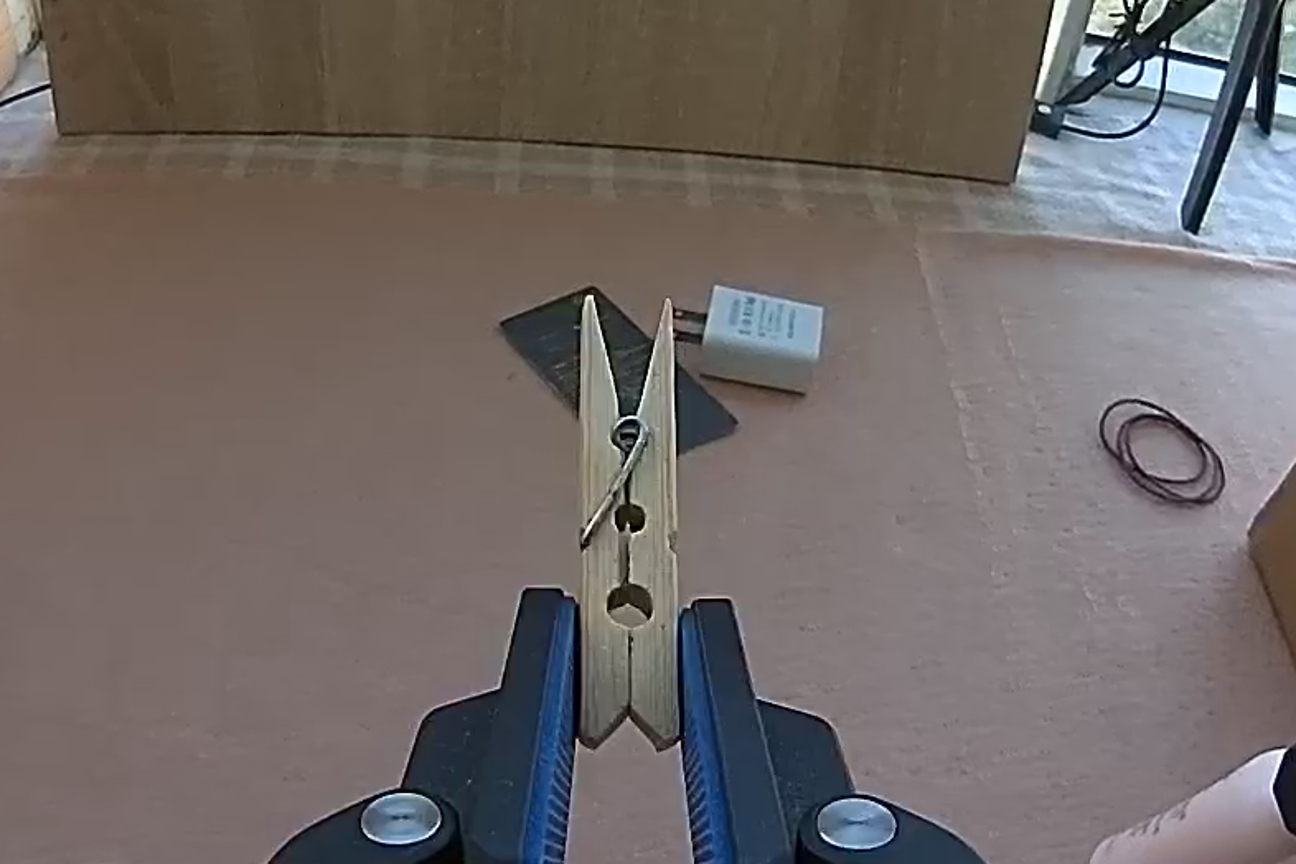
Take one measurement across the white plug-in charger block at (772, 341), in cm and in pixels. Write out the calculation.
Physical size ≈ 4.8 cm
Edge pixels: (702, 328), (820, 351)
Size in pixels = √((820 - 702)² + (351 - 328)²) = 120 px
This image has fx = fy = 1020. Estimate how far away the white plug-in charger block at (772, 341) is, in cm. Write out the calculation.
Depth = focal length × physical size / size in pixels = 1020 × 4.8 / 120 = 40.8 cm
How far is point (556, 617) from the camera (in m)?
0.116
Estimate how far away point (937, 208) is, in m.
0.515
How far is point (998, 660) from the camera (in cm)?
32.2
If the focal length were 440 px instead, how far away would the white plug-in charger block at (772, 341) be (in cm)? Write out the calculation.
Depth = focal length × physical size / size in pixels = 440 × 4.8 / 120 = 17.6 cm
